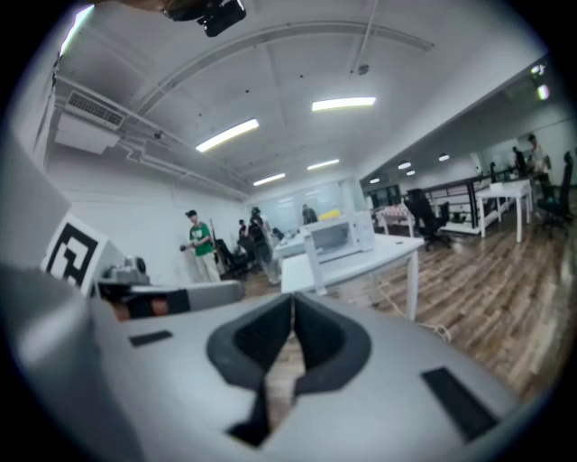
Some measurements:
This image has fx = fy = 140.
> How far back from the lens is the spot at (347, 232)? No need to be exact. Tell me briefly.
Approximately 0.9m.
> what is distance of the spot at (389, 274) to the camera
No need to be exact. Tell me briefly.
Roughly 1.7m from the viewpoint.
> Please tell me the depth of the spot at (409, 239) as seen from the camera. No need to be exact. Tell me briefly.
Around 0.8m.
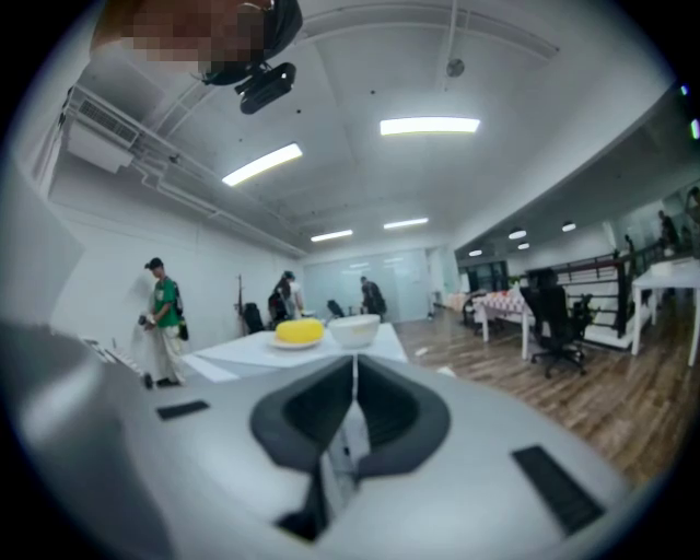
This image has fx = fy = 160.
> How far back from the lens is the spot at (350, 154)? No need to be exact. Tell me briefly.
Approximately 2.9m.
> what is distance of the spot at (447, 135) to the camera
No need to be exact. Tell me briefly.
Roughly 2.3m from the viewpoint.
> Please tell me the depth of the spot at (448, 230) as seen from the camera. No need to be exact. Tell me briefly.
Around 5.2m.
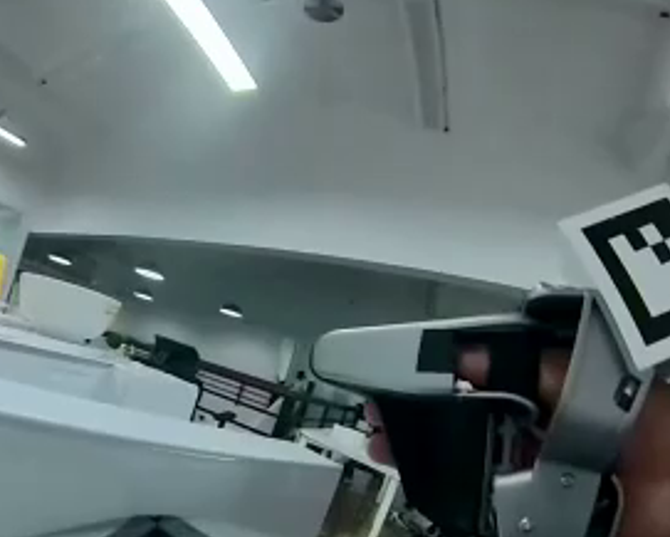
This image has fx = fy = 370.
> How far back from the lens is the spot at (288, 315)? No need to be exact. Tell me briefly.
Approximately 5.2m.
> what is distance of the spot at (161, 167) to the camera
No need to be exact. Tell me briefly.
Roughly 4.1m from the viewpoint.
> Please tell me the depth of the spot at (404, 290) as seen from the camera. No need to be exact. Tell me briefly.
Around 5.7m.
